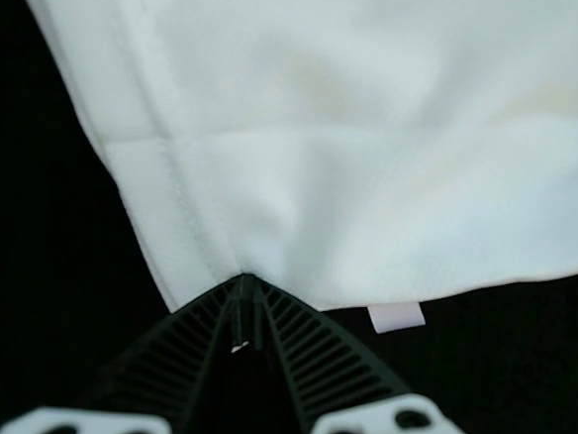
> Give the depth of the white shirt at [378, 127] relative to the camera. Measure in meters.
approximately 0.146 meters
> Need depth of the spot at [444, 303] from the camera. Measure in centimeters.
approximately 15.3 centimeters
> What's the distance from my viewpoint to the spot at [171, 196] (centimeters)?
approximately 14.4 centimeters
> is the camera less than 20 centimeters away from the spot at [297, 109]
yes
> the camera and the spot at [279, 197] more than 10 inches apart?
no
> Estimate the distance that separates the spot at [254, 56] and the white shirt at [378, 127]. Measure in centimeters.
approximately 4.5 centimeters
